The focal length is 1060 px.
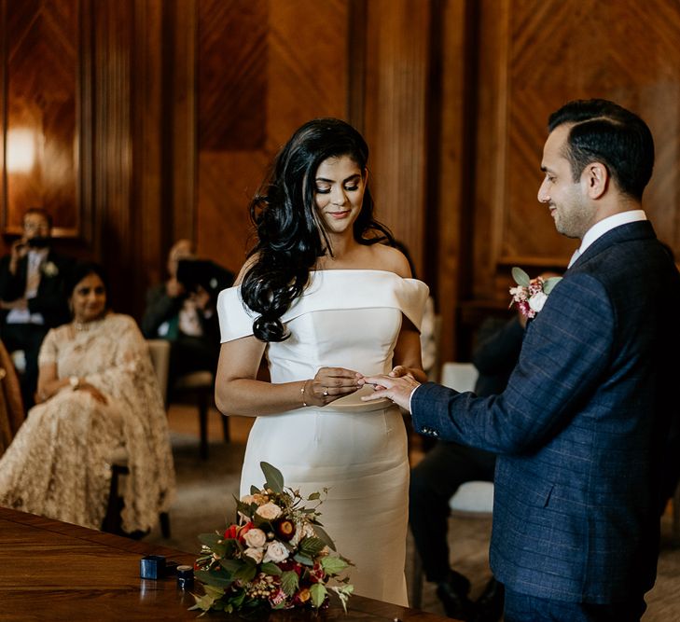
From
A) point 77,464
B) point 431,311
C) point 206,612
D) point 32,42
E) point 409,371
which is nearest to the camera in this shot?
point 206,612

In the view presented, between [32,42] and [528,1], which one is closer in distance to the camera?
[528,1]

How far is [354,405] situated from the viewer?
294 centimetres

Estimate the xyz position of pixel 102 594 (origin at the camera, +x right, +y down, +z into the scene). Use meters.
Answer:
(-0.48, 0.57, 2.14)

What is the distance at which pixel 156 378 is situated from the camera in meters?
5.23

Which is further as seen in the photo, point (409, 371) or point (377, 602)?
point (409, 371)

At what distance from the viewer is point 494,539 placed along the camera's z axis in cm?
229

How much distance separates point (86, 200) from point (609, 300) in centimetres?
747

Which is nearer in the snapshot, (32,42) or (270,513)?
(270,513)

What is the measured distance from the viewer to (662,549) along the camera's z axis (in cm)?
518

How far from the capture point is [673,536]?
17.7ft

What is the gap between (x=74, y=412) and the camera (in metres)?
4.80

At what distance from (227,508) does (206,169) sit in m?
3.74

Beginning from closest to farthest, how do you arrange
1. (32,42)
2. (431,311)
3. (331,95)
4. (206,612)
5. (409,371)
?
(206,612) < (409,371) < (431,311) < (331,95) < (32,42)

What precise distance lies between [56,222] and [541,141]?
440 centimetres

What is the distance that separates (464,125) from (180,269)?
2192 millimetres

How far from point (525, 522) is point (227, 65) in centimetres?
690

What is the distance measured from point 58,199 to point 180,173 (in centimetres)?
120

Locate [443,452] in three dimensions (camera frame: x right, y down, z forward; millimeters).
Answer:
(437, 599, 4484)

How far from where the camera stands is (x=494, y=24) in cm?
717

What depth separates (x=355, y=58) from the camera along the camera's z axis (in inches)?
304

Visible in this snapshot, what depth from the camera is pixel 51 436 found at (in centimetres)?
473

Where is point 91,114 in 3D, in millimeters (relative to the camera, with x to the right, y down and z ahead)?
(-2080, -1650, 8906)
